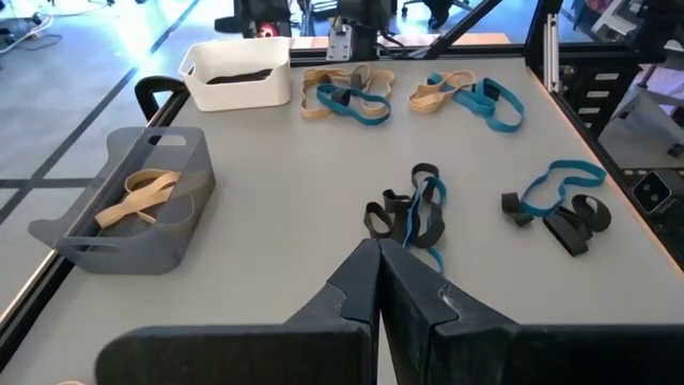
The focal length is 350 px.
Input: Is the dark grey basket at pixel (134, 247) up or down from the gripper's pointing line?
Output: Down.
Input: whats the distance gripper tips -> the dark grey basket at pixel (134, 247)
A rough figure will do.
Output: Approx. 14 in.
